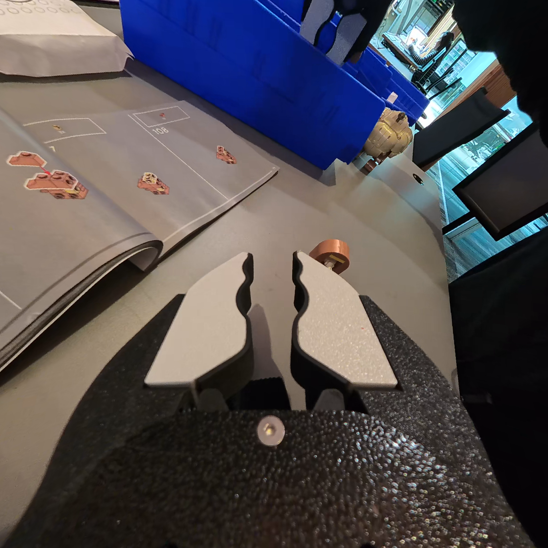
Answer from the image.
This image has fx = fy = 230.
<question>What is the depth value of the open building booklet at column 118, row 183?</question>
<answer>0.162 m.</answer>
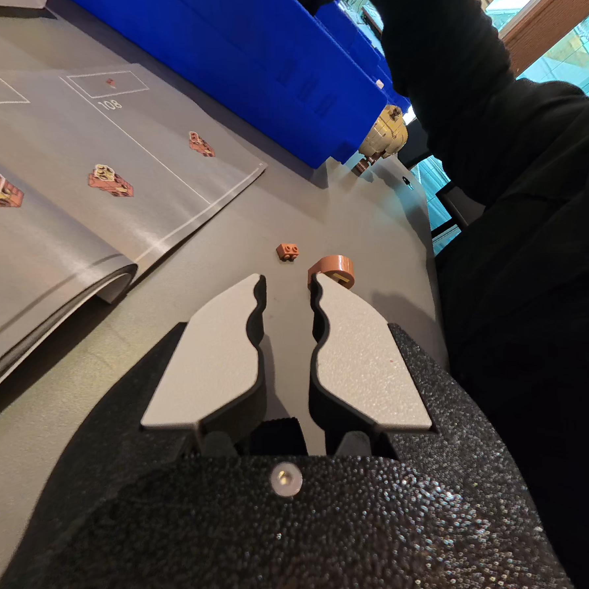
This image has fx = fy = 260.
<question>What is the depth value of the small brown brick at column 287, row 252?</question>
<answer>0.214 m.</answer>
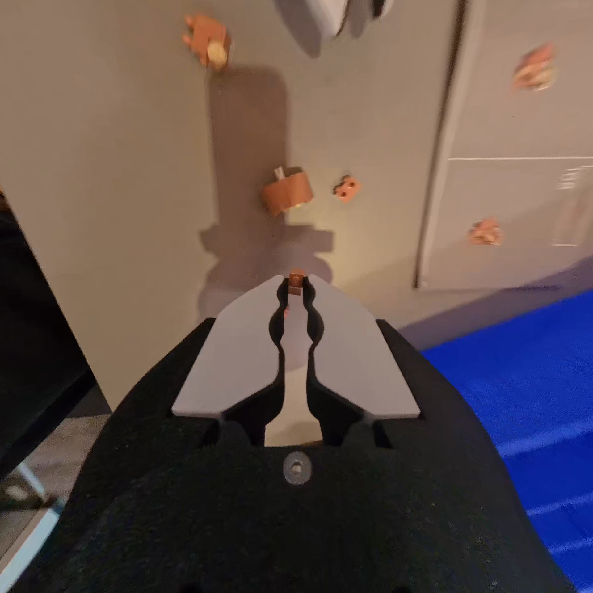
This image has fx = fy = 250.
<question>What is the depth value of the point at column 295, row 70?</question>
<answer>0.150 m.</answer>
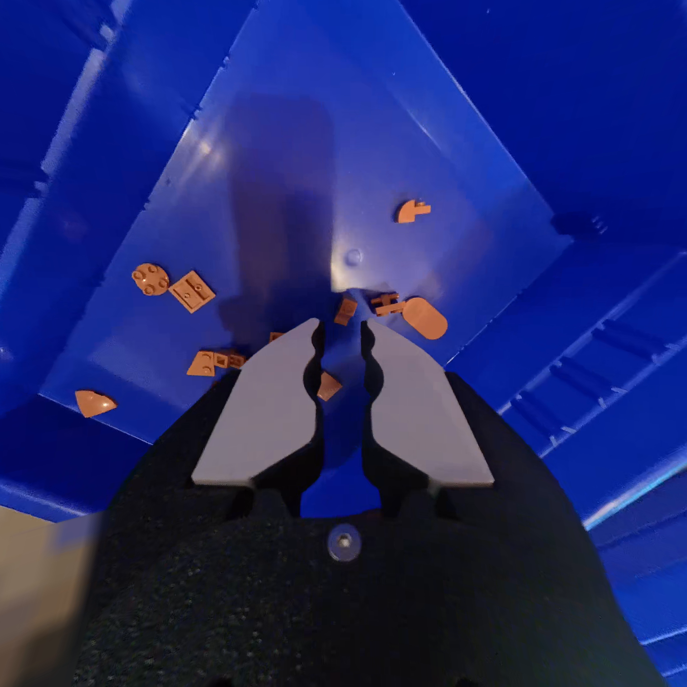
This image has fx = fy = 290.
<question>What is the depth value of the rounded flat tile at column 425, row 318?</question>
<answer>0.169 m.</answer>
